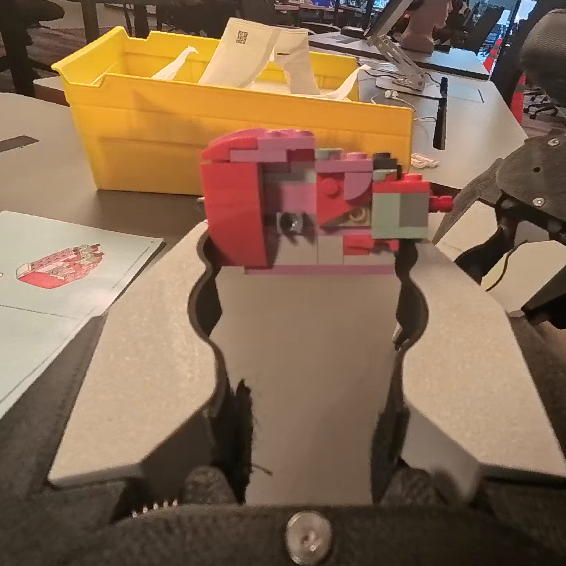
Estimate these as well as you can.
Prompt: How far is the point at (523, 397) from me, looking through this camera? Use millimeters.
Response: 71

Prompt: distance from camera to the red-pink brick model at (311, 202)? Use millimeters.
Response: 116

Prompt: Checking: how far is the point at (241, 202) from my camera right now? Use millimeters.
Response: 115

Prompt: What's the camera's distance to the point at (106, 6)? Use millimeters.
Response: 4503

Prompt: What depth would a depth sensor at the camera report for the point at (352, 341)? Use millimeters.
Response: 245

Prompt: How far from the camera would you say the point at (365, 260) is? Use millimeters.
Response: 122

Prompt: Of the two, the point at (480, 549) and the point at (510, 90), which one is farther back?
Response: point at (510, 90)

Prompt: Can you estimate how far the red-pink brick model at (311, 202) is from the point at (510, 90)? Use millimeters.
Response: 1956

